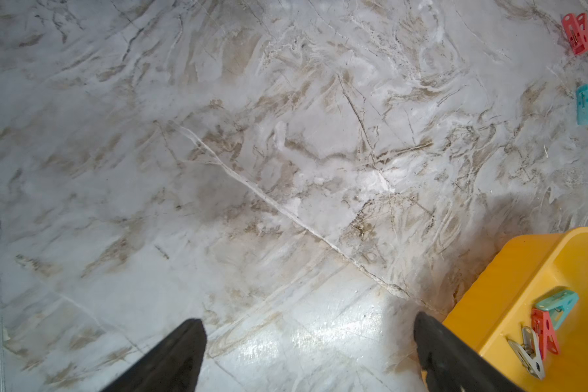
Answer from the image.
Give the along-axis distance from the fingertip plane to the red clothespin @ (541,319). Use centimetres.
12
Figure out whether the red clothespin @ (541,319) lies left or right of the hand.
right
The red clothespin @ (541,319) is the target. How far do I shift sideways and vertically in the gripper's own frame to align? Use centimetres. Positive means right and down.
(28, 15)
